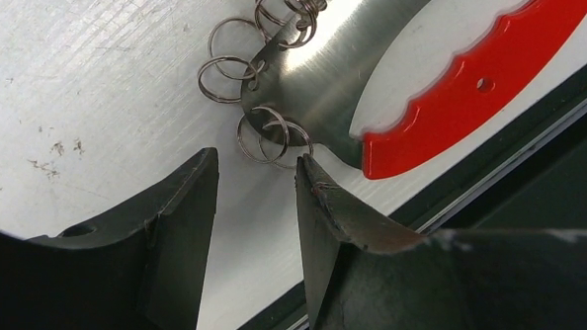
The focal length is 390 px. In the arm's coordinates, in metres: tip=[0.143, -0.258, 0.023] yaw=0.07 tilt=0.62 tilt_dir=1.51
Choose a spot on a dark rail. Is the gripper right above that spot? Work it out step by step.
Dark rail: at (508, 201)
Spot straight below the gripper: (254, 150)
Offset right in the picture ~ 0.119 m
Offset up in the picture ~ -0.030 m
Picture right, in the arm's axes = (cos(yaw), sin(yaw)) = (cos(0.07), sin(0.07)) = (0.998, 0.070)
Picture up, in the arm's axes = (-sin(yaw), cos(yaw)) = (-0.070, 0.998)
Move = offset right * picture right + offset up * picture up = 0.119 * (0.998, 0.070) + (-0.030) * (-0.070, 0.998) = (0.121, -0.022) m
New position = tip + move = (0.143, -0.258) + (0.121, -0.022) = (0.264, -0.280) m
Length of the move = sqrt(0.121**2 + (-0.022)**2) = 0.123 m
Lined up (within 0.02 m)? 0.123 >= 0.02, so no
